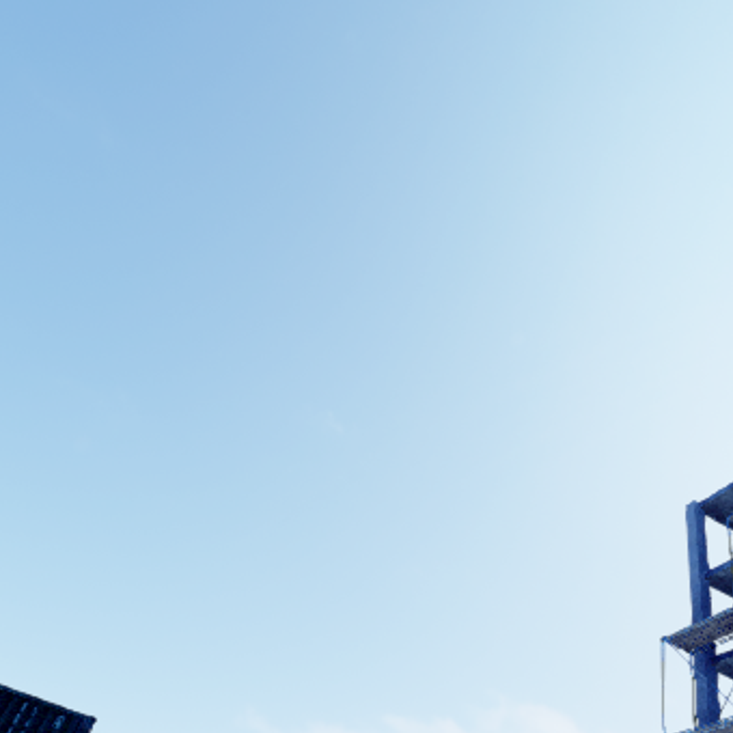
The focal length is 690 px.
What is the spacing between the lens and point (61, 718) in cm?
1475

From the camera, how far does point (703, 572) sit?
29414mm

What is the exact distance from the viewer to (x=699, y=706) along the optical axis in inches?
1004

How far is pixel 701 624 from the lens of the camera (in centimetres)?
2490

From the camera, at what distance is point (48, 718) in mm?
14681
